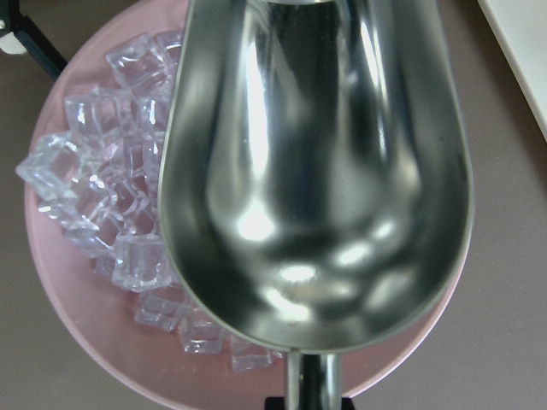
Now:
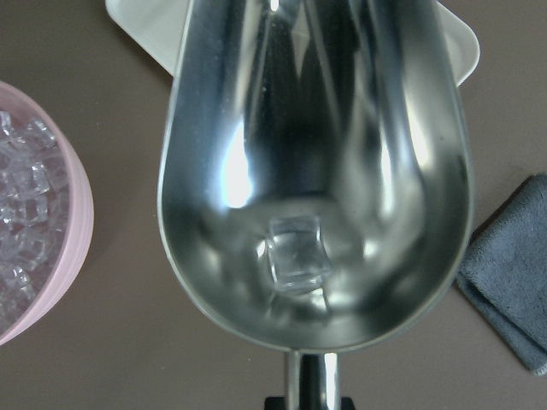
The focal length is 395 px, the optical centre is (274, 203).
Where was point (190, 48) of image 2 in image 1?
moved
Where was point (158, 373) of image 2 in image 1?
out of view
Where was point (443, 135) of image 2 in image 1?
moved
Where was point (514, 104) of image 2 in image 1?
out of view
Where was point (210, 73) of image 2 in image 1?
moved
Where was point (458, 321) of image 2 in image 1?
out of view
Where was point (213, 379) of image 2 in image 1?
out of view
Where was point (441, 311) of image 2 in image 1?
out of view
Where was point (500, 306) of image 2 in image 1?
out of view
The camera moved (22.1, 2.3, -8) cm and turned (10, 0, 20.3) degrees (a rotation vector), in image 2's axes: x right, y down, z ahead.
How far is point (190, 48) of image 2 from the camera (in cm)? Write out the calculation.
Match in image 1: it moved, so can't triangulate
Estimated depth: about 12.9 cm
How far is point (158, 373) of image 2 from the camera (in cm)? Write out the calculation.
Match in image 1: out of view, so can't triangulate
Estimated depth: about 32.4 cm
